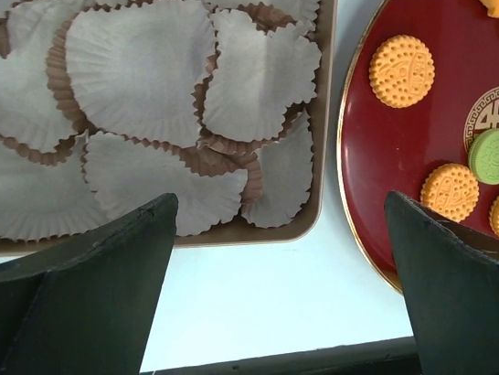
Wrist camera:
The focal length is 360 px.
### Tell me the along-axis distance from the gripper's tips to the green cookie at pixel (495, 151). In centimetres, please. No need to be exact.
about 10 cm

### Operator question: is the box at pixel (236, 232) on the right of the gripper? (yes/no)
no

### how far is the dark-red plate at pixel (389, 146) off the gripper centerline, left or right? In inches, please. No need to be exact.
right 3 in

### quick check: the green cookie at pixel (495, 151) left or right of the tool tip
right

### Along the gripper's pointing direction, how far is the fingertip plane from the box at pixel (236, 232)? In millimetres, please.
about 19 mm

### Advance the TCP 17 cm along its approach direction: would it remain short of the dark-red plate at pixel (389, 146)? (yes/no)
no

